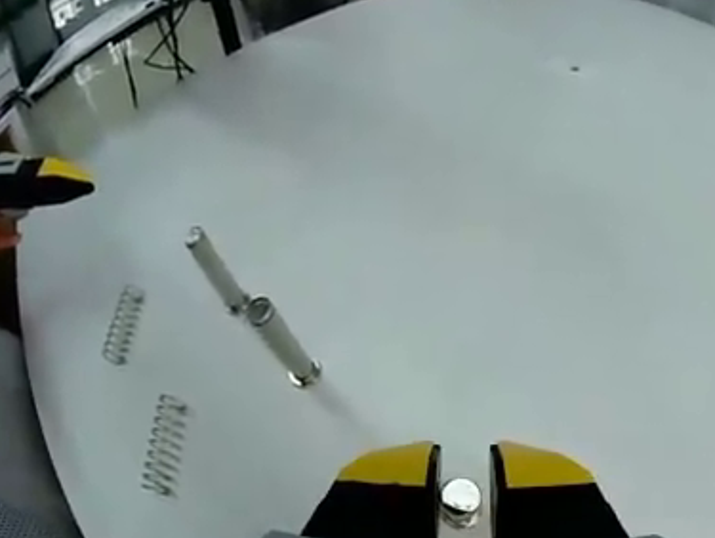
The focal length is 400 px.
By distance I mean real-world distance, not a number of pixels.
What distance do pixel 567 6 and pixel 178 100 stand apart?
0.689 meters

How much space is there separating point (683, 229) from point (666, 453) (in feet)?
0.514

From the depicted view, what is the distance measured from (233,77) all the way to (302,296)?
41.8 cm

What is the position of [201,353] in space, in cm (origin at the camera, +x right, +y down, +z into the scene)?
(-9.2, 4.8, 21.8)

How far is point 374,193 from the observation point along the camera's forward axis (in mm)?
275

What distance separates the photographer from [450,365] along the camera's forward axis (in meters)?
0.184

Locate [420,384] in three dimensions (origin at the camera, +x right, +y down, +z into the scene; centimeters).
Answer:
(2.8, 5.4, 18.1)

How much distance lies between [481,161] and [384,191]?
0.077m

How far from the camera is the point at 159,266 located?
0.274 metres

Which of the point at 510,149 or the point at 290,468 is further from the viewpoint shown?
the point at 510,149

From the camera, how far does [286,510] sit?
15.5 cm

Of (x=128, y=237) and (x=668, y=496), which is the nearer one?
(x=668, y=496)

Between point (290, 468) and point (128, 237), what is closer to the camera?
point (290, 468)

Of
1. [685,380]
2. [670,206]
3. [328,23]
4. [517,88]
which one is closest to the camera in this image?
[685,380]

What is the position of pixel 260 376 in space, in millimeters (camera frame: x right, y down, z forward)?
(-52, 55, 201)

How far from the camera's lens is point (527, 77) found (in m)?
0.365

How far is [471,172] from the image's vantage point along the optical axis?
10.67 inches

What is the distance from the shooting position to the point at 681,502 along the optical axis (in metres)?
0.110

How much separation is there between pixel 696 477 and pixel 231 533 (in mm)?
214

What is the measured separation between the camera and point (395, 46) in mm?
468

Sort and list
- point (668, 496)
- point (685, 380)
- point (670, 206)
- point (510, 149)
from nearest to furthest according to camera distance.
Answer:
point (668, 496)
point (685, 380)
point (670, 206)
point (510, 149)

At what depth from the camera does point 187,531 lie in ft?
0.504

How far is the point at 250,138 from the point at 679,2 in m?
1.014
